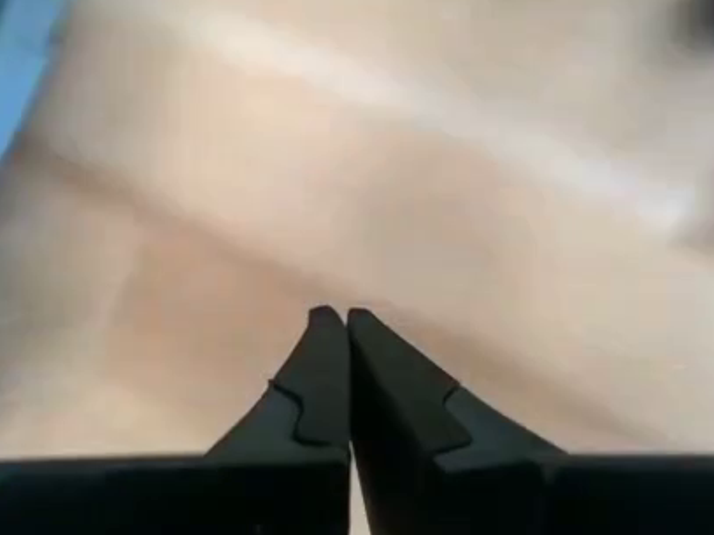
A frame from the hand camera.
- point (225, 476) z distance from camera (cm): 3
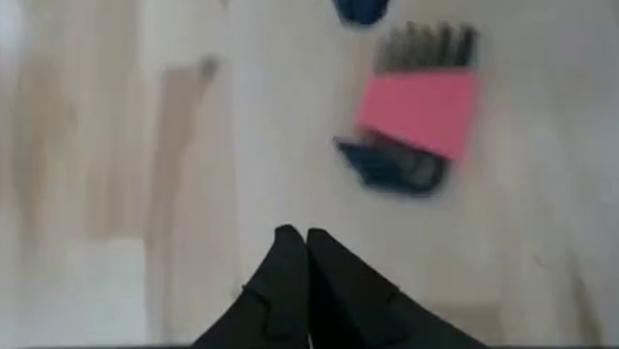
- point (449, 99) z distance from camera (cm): 16
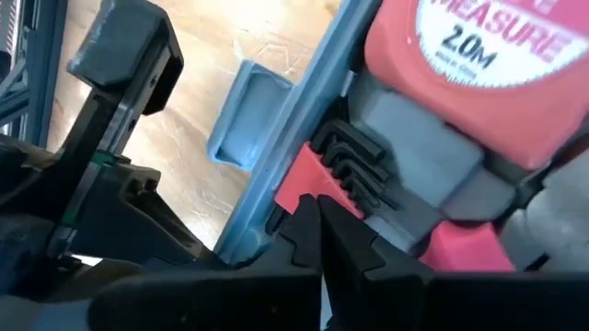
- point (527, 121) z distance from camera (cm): 7
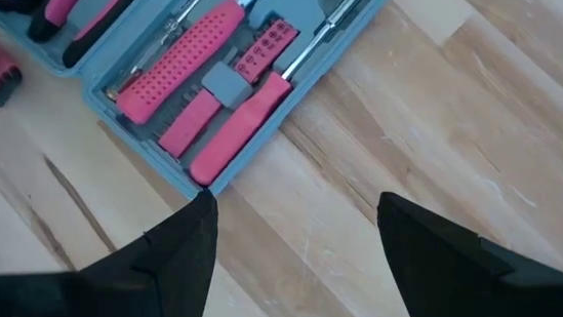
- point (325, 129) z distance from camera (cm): 24
